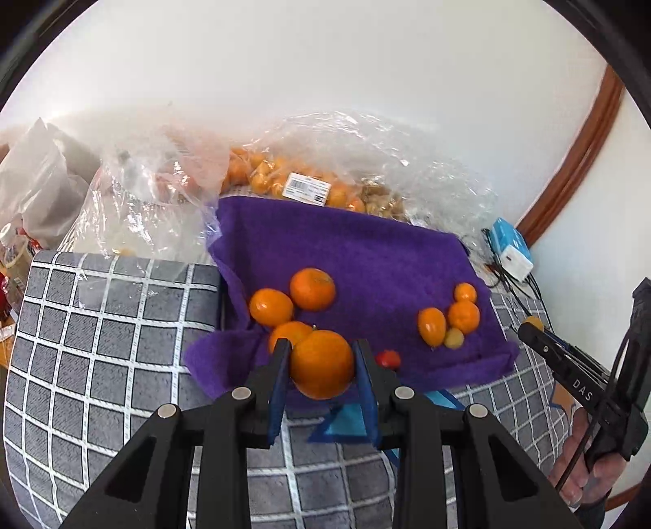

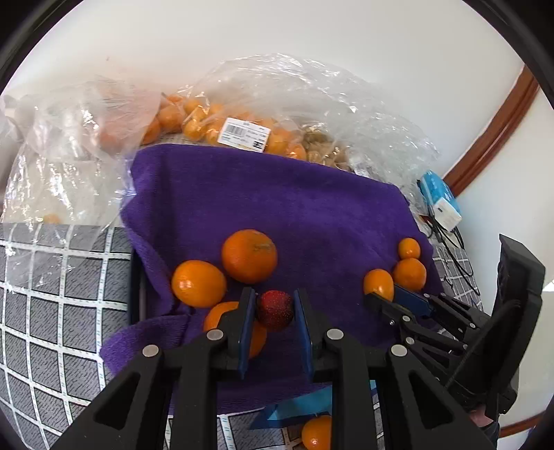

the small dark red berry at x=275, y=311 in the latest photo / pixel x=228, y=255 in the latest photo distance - 0.055 m.
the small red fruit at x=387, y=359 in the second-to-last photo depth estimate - 0.204 m.
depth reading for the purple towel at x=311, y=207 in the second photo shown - 0.235 m.
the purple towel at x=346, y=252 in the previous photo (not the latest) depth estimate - 0.297 m.
